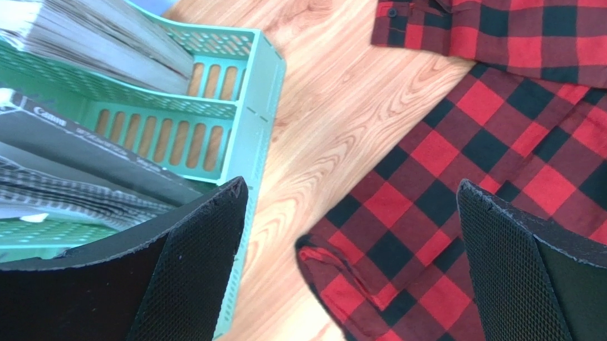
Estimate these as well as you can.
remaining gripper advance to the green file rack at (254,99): 8 in.
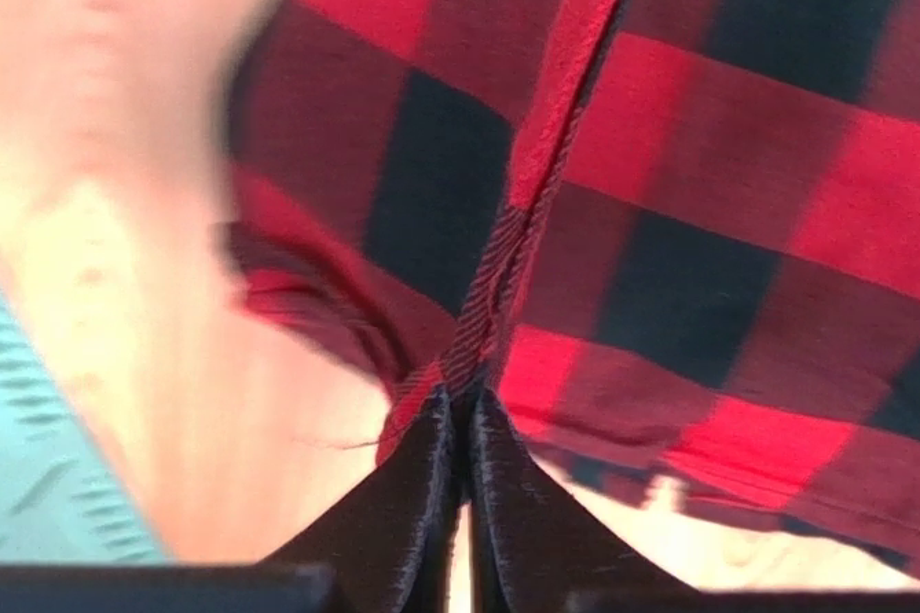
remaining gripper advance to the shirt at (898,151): 3 in.
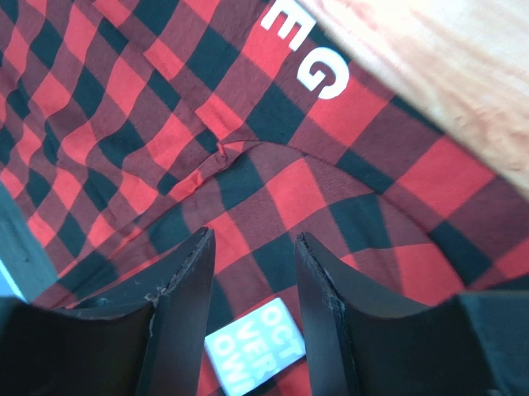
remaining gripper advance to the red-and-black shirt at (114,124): 8 in.
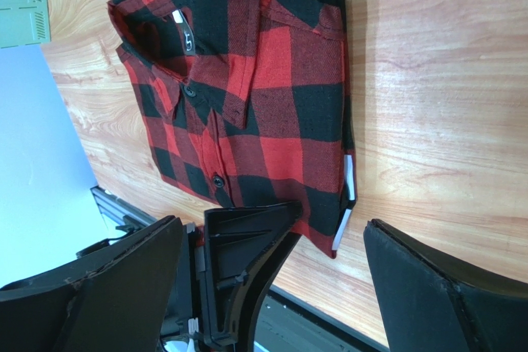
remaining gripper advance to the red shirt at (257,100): 5 in.
